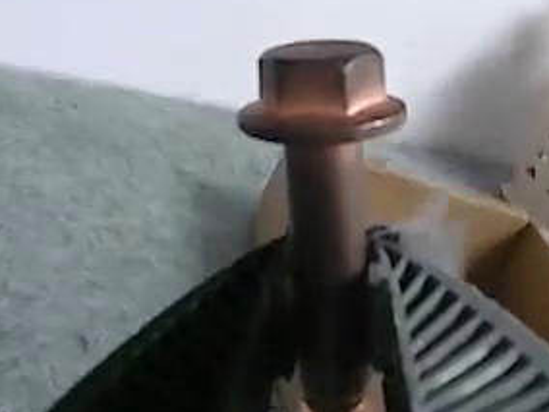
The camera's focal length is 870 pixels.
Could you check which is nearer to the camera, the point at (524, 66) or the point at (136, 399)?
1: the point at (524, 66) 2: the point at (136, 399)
2
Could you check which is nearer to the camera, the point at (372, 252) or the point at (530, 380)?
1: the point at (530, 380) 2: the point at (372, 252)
1
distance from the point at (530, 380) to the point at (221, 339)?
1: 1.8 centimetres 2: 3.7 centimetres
2
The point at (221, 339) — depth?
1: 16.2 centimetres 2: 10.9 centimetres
2
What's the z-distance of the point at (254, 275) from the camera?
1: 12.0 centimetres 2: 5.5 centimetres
1
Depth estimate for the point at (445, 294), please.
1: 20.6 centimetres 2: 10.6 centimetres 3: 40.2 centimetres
2
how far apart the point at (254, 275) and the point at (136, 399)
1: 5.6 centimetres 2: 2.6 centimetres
2
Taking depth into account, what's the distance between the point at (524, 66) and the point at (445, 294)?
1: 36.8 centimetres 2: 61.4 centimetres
2
